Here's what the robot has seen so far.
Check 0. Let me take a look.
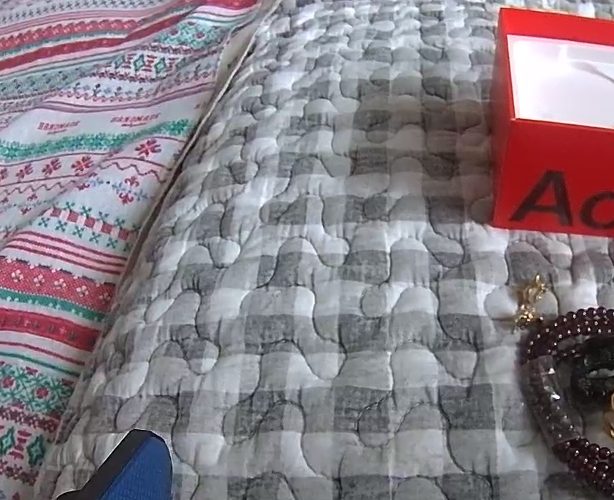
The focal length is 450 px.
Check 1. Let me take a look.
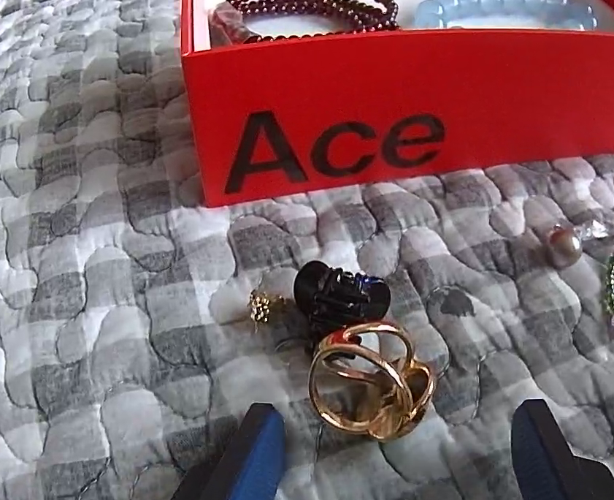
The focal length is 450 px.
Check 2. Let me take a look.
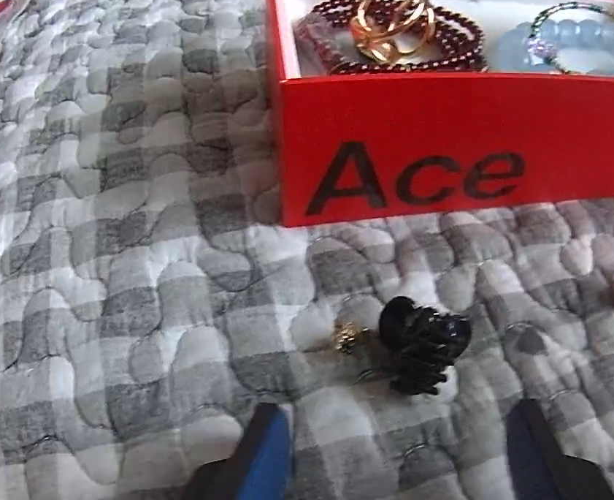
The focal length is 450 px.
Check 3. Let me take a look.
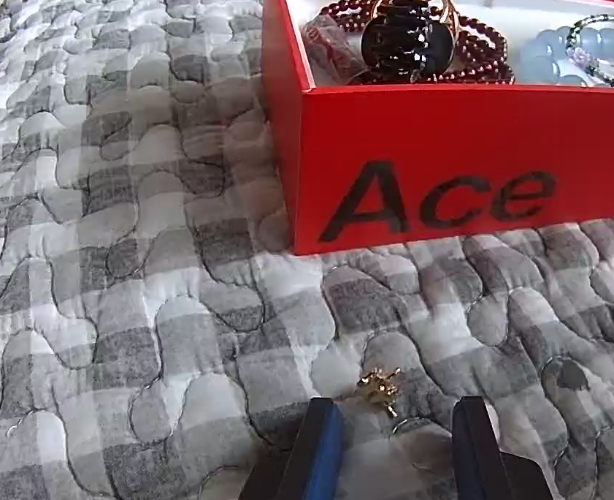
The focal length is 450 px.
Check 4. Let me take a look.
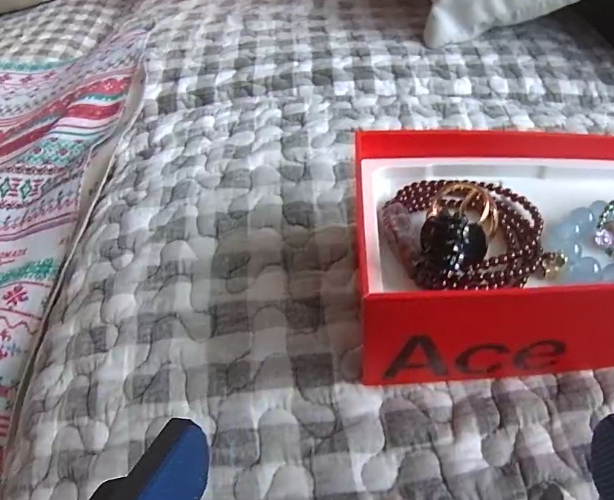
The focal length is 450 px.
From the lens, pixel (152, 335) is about 23.1 centimeters away.
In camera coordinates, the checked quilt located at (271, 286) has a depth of 24.7 centimeters.
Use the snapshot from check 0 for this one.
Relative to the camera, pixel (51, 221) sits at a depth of 30.1 centimeters.
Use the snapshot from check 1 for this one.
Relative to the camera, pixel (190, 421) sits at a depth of 12.6 centimeters.
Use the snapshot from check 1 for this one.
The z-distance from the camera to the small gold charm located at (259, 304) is 14.7 centimeters.
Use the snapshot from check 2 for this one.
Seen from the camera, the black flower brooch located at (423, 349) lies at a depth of 13.1 centimeters.
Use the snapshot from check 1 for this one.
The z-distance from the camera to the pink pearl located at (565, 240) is 15.3 centimeters.
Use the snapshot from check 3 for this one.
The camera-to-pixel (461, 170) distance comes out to 13.9 centimeters.
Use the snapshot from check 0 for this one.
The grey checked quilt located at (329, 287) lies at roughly 20.6 centimeters from the camera.
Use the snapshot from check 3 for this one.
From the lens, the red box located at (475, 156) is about 13.6 centimeters away.
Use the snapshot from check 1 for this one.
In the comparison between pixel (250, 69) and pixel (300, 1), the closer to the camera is pixel (250, 69).
